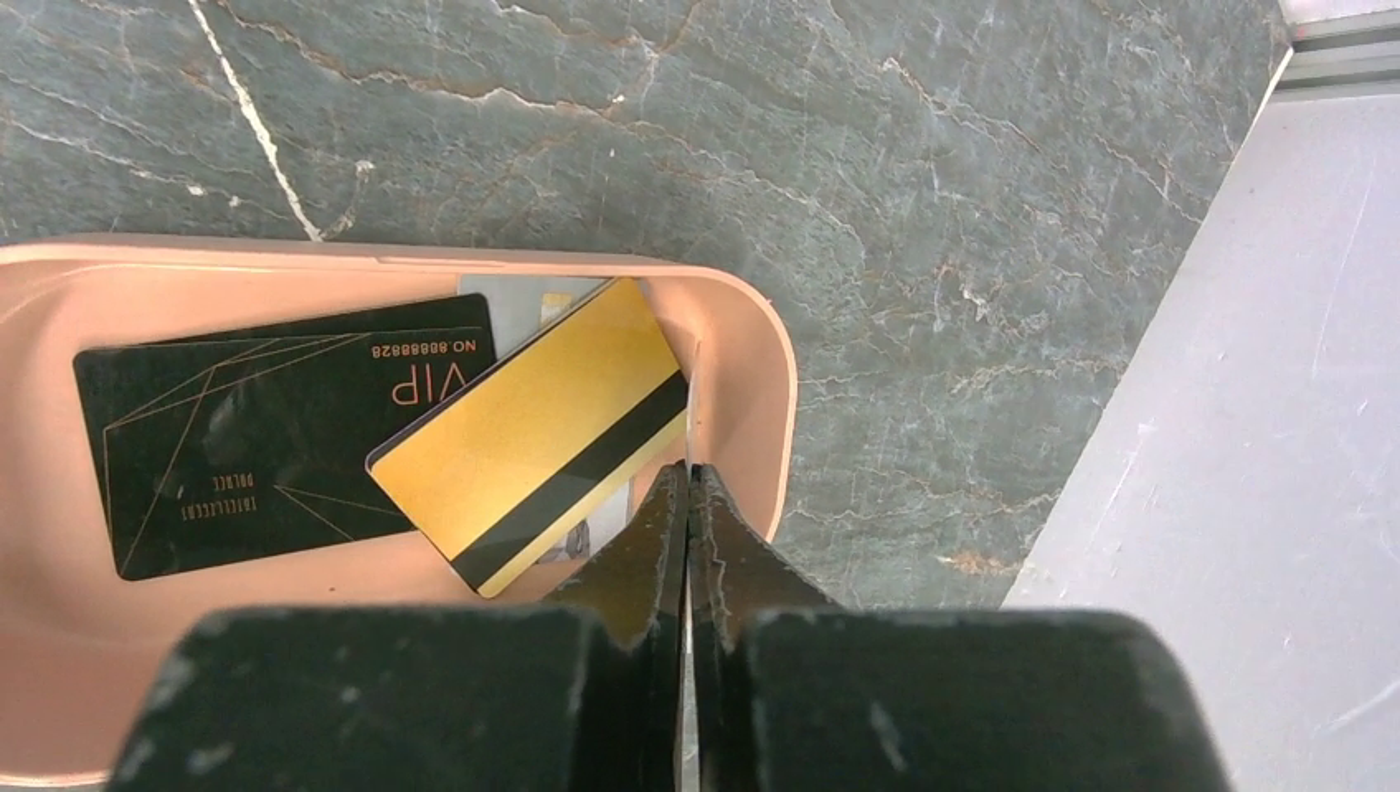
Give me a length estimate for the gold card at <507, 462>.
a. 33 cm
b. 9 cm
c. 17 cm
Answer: b.
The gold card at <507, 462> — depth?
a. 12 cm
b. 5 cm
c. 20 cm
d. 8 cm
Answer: c.
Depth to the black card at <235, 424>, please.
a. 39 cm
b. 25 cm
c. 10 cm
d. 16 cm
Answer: d.
